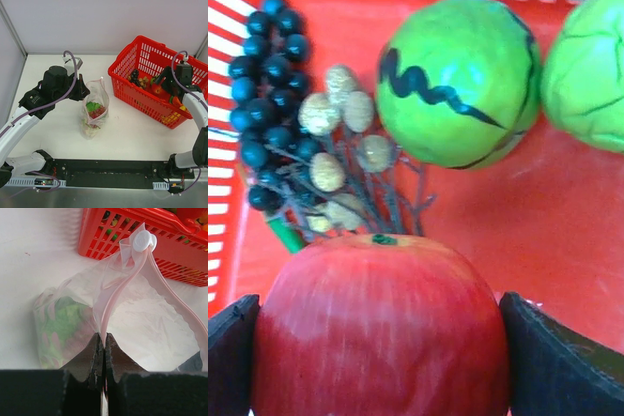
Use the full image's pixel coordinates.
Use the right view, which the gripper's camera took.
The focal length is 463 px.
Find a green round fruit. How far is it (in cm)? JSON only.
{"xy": [457, 79], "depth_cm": 19.3}
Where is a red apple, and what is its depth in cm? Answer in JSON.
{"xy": [379, 341], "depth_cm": 10.2}
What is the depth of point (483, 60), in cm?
19.2
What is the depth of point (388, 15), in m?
0.286
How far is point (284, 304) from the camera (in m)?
0.116
